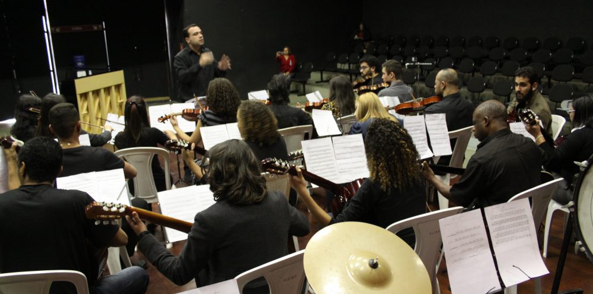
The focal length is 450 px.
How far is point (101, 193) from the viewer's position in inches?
103

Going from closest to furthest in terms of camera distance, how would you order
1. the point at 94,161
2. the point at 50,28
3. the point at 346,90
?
1. the point at 94,161
2. the point at 346,90
3. the point at 50,28

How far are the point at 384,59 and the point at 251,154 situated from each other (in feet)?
29.0

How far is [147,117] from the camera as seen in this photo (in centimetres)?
388

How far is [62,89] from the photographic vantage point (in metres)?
6.66

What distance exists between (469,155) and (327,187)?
3.41 m

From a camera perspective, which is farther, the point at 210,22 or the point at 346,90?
the point at 210,22

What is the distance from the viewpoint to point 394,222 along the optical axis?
2.38 metres

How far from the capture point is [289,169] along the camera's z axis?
2406mm

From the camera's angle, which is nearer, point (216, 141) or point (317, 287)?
point (317, 287)

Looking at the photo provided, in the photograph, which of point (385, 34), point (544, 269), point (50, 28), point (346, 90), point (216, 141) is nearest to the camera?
point (544, 269)

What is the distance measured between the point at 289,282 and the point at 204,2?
9.73 meters

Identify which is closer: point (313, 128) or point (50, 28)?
point (313, 128)

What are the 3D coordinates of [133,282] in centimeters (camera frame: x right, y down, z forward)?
(-85, 71, 233)

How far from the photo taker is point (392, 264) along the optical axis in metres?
1.58

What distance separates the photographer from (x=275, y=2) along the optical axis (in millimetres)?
11531

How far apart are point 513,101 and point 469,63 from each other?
447 centimetres

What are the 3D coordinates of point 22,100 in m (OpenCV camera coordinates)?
(-2.38, -0.41, 3.89)

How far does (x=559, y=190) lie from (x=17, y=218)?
3.50 m

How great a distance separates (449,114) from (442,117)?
49cm

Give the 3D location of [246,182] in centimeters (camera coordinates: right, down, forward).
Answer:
(-21, 15, 192)

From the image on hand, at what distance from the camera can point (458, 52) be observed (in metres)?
9.48

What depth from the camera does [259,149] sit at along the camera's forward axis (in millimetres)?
3152
